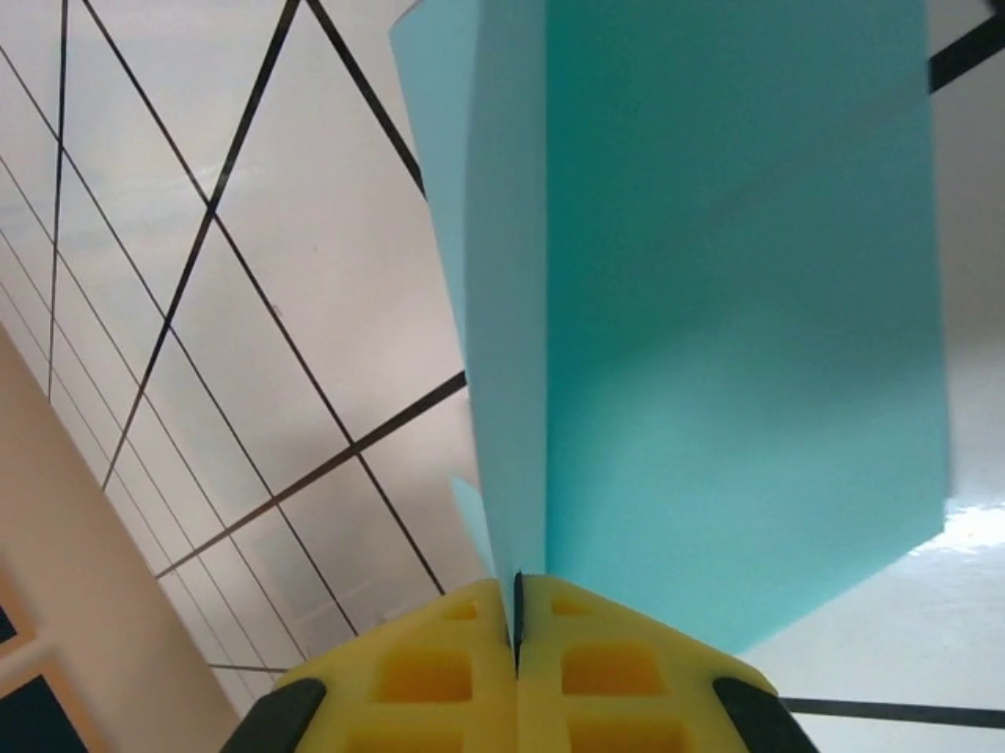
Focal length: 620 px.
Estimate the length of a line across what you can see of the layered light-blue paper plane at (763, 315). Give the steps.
Physical size ≈ 9.5 cm
Opposite edges: (459, 332), (939, 306)
Size in the image = √((939 - 459)² + (332 - 306)²) = 481 px
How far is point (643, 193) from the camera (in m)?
0.11
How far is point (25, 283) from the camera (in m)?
0.46
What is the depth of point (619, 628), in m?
0.07
